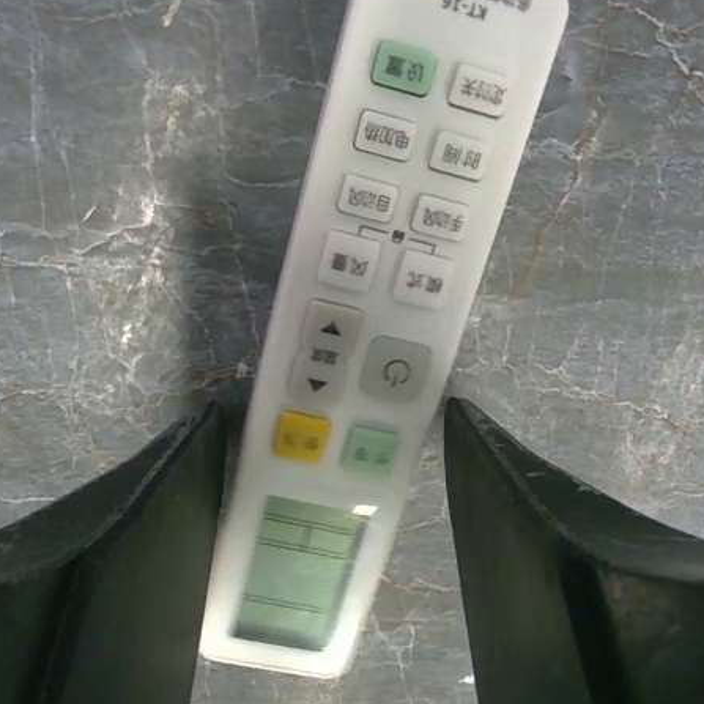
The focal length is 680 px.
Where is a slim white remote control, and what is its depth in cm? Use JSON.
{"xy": [457, 16], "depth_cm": 10.9}
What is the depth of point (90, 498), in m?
0.092
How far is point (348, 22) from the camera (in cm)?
11.1
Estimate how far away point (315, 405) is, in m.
0.129
